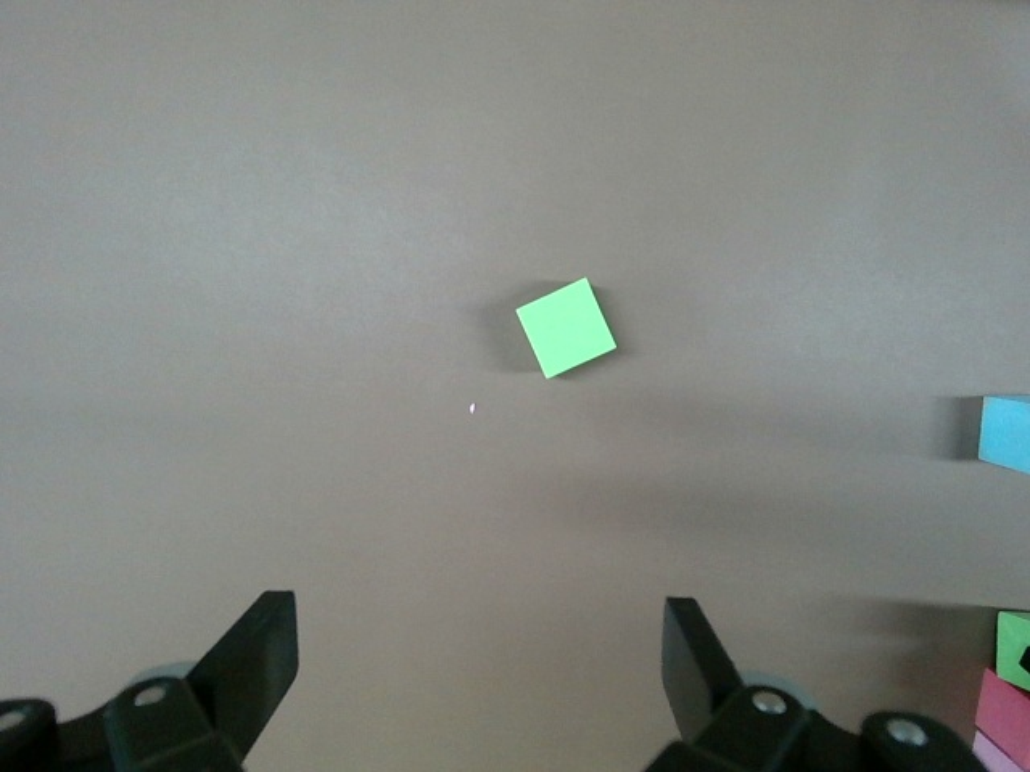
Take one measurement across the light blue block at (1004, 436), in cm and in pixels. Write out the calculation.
Actual size: about 6.2 cm
Edges: (1004, 396), (1004, 467)
Size in pixels = 467 - 396 = 71 px
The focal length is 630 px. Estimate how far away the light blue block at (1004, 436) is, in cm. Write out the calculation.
Distance from the camera = focal length * actual size / size in pixels = 630 * 6.2 / 71 = 55.0 cm
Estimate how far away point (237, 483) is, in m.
0.569
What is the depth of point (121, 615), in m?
0.584
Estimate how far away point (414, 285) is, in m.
0.548
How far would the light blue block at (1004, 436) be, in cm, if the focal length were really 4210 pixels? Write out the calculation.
Distance from the camera = focal length * actual size / size in pixels = 4210 * 6.2 / 71 = 367.6 cm
